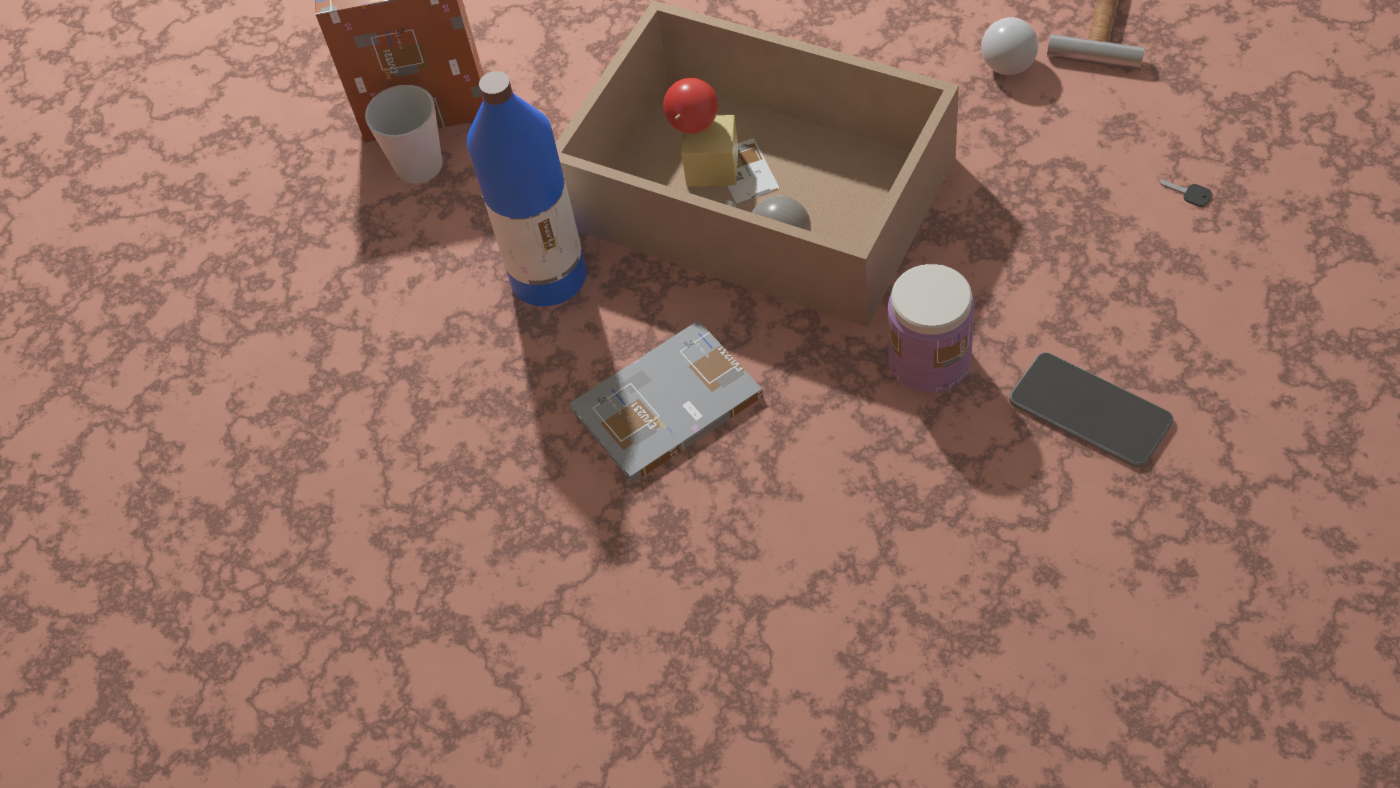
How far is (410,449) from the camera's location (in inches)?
70.96

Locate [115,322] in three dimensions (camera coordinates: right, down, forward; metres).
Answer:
(-0.671, -0.082, 1.938)

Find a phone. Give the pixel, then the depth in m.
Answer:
(1091, 409), 1.738 m

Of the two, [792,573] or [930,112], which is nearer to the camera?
[792,573]

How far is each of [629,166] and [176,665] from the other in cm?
75.9

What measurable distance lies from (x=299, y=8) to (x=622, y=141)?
51.8 centimetres

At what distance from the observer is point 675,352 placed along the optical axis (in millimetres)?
1822

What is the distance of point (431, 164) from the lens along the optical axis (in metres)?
1.993

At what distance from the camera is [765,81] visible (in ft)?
6.489

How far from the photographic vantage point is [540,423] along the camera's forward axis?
5.921ft

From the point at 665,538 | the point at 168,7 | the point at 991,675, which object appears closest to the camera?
the point at 991,675

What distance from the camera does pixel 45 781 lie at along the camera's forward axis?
1631 mm

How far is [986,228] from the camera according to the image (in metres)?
1.892

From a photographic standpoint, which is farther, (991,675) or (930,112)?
(930,112)

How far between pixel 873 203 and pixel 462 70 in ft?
1.666

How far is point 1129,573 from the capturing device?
5.386 ft

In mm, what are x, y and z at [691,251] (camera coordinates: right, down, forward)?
(-9, -158, 1871)

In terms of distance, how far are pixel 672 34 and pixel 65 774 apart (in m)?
1.043

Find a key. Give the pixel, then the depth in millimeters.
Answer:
(1191, 193), 1887 millimeters
